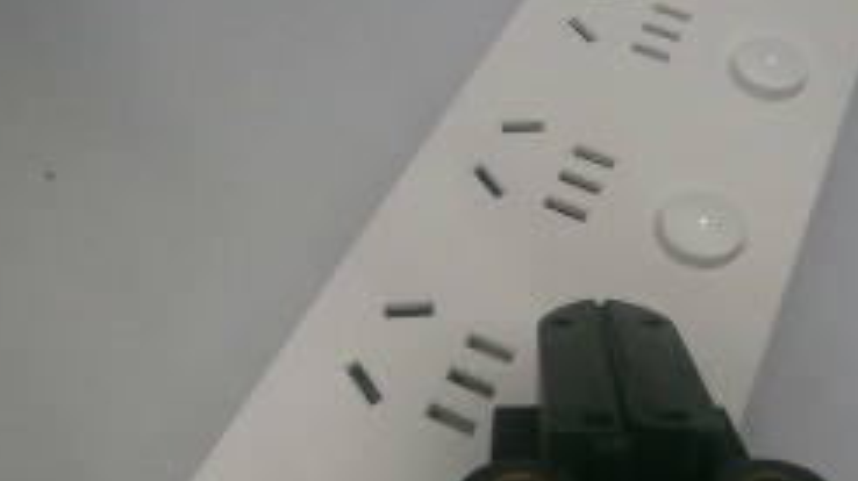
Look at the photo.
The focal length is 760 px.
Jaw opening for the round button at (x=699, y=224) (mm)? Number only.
15

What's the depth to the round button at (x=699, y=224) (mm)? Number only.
128

